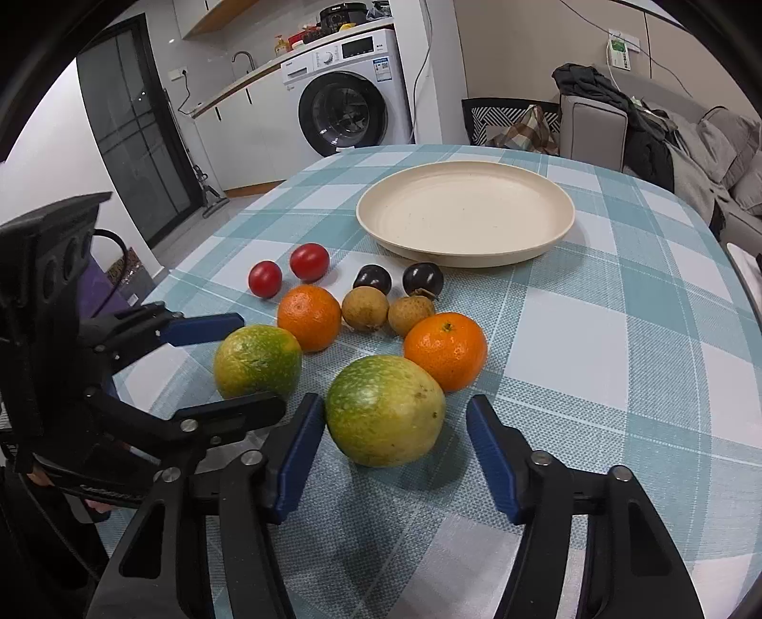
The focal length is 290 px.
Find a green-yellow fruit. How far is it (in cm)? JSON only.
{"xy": [385, 407], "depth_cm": 9.7}
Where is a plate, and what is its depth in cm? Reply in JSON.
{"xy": [448, 214], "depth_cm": 25.7}
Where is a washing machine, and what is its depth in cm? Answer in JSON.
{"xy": [347, 97], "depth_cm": 110.2}
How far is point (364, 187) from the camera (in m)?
0.349
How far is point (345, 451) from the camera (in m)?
0.105
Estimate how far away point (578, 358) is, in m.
0.144
